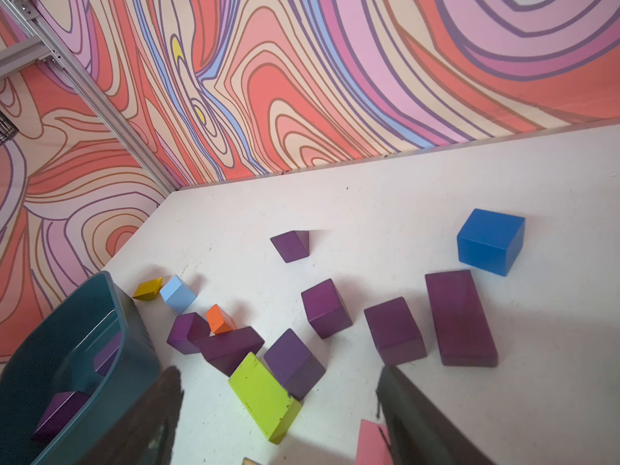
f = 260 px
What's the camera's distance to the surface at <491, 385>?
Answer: 0.170 m.
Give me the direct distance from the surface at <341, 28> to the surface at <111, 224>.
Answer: 0.646 m.
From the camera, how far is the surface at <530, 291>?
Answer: 0.197 m.
